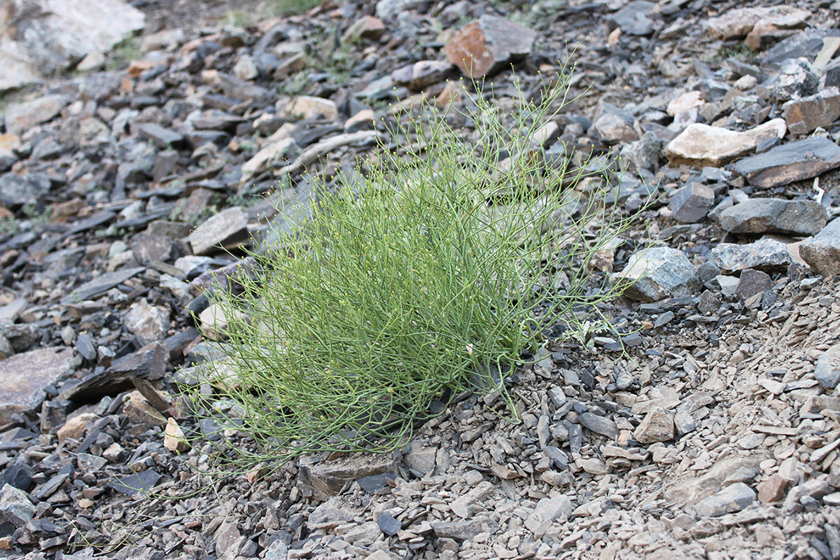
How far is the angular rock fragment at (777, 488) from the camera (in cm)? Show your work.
Endpoints: (760, 501), (790, 478)
Actual size ≈ 10.9 cm
Size in the image = √((790 − 760)² + (501 − 478)²) = 38 px
Focal length ≈ 620 px
Depth = focal length × actual size / size in the image = 620 × 10.9 / 38 = 177.8 cm
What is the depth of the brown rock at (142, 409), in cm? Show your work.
Endpoints: (129, 393), (161, 425)
Actual size ≈ 23.9 cm
Size in the image = √((161 − 129)² + (425 − 393)²) = 45 px
Depth = focal length × actual size / size in the image = 620 × 23.9 / 45 = 329.3 cm
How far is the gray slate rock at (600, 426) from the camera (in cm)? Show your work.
Endpoints: (577, 416), (618, 432)
Actual size ≈ 16.6 cm
Size in the image = √((618 − 577)² + (432 − 416)²) = 44 px
Depth = focal length × actual size / size in the image = 620 × 16.6 / 44 = 233.9 cm
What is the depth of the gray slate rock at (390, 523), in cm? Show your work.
Endpoints: (379, 516), (397, 532)
Actual size ≈ 8.4 cm
Size in the image = √((397 − 379)² + (532 − 516)²) = 24 px
Depth = focal length × actual size / size in the image = 620 × 8.4 / 24 = 217.0 cm
